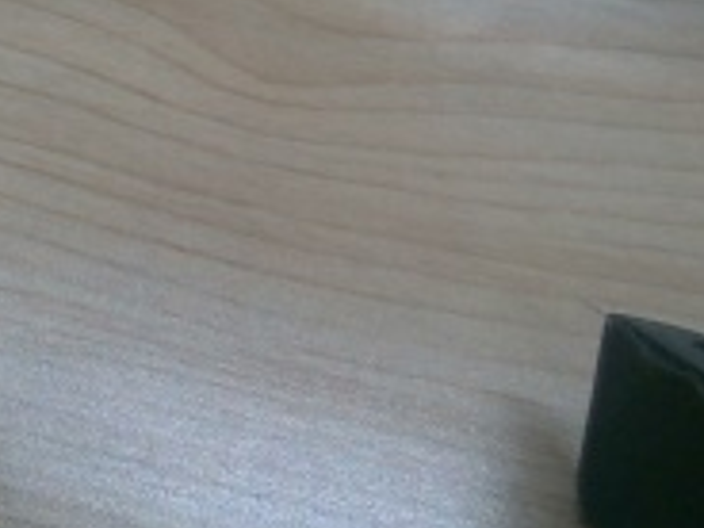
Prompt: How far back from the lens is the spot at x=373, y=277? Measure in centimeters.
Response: About 12.1 centimeters

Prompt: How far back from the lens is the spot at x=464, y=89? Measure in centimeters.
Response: About 14.2 centimeters

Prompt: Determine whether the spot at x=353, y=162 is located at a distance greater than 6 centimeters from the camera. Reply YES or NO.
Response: YES

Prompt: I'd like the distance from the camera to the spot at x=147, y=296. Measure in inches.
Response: About 4.4 inches

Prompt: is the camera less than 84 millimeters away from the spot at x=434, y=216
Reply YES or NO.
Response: NO

